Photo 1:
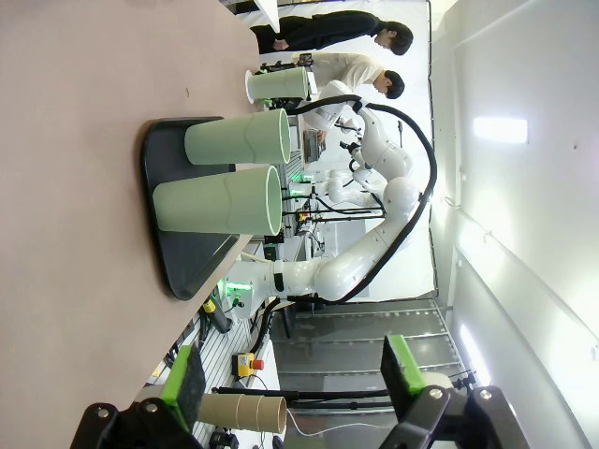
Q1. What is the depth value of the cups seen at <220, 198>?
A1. The camera is 384mm from the cups seen at <220, 198>.

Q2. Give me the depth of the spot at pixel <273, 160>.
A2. Close to 495mm.

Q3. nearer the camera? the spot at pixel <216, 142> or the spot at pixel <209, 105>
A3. The spot at pixel <216, 142>.

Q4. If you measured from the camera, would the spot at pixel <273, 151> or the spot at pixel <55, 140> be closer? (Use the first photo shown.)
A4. It looks like the spot at pixel <55, 140> is nearer.

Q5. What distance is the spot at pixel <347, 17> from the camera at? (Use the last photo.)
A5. 1736mm, roughly.

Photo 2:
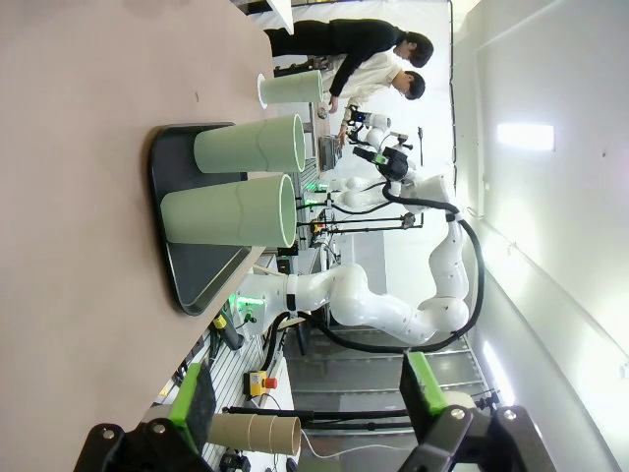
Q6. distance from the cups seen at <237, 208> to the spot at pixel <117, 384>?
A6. I get 231mm.

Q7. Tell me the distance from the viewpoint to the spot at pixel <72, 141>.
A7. Around 260mm.

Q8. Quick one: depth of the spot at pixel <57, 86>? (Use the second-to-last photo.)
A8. Roughly 236mm from the viewpoint.

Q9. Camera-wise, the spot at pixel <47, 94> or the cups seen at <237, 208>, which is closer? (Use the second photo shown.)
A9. The spot at pixel <47, 94> is the nearer one.

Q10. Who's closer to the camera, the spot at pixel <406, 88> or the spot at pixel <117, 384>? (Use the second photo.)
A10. The spot at pixel <117, 384> is closer.

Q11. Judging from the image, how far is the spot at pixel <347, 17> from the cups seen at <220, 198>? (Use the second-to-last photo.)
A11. It's about 1868mm.

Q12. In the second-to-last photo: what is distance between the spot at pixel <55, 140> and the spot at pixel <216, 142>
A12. The distance is about 269mm.

